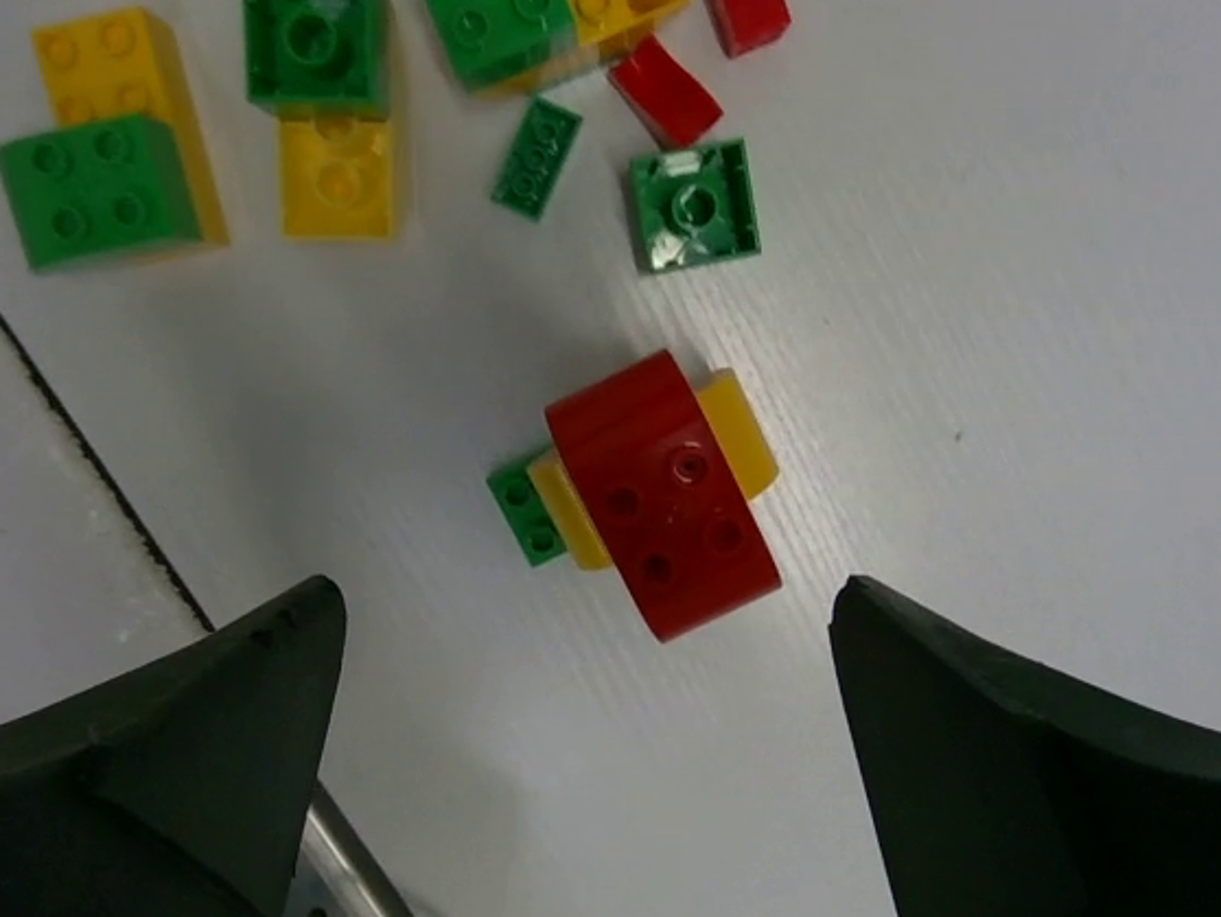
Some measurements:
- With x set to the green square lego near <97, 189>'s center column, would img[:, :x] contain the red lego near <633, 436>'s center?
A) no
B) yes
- A
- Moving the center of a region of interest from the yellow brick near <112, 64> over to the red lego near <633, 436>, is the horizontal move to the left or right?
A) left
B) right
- B
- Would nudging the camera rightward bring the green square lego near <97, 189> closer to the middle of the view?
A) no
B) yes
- A
